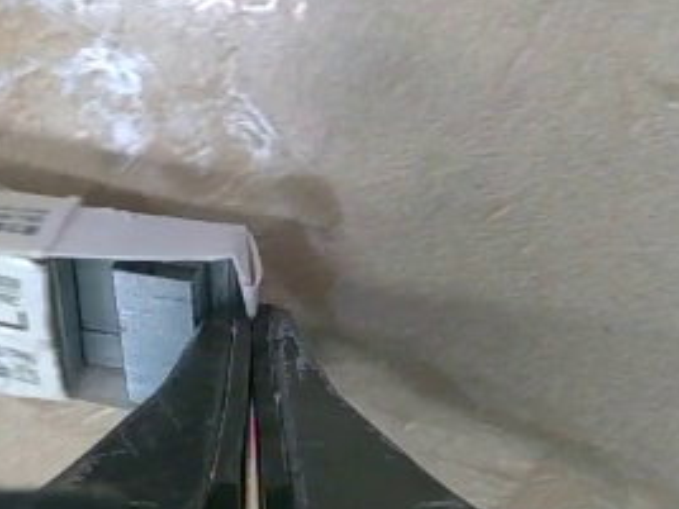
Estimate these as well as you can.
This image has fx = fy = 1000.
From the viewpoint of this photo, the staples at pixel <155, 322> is 14.4 centimeters away.
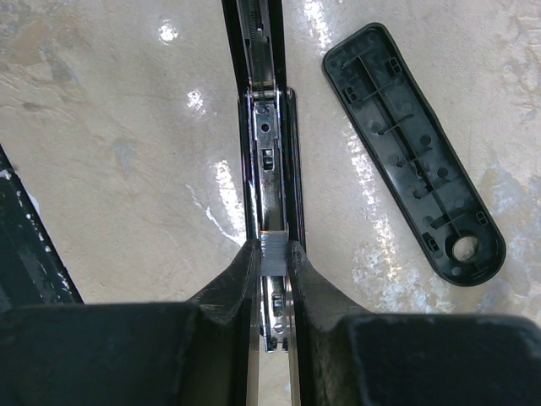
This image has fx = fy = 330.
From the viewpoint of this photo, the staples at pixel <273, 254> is 15.1 centimeters away.
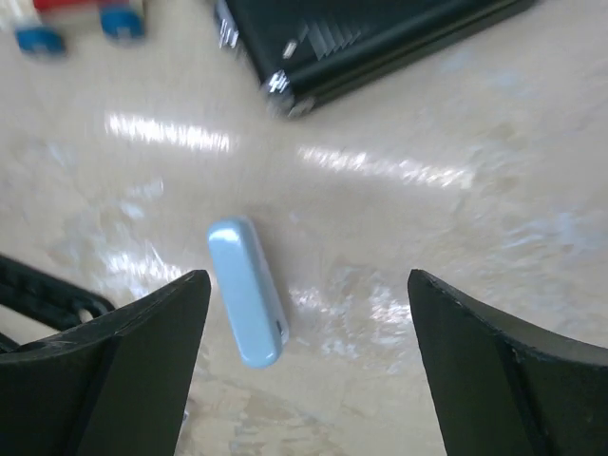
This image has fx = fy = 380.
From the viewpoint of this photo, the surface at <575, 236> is 27.4 centimeters away.
